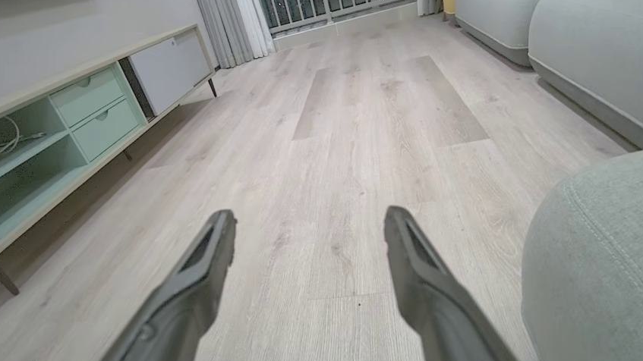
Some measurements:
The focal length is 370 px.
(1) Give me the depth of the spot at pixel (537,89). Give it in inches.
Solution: It's about 59.4 inches away.
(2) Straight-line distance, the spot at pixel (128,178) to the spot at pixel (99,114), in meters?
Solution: Close to 0.362 meters.
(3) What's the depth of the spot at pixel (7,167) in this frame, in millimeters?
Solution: 1175 millimeters or so.
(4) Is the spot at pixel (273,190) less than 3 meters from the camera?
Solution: yes
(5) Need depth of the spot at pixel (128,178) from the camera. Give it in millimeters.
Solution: Roughly 1814 millimeters from the viewpoint.
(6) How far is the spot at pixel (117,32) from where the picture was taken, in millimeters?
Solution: Roughly 2257 millimeters from the viewpoint.
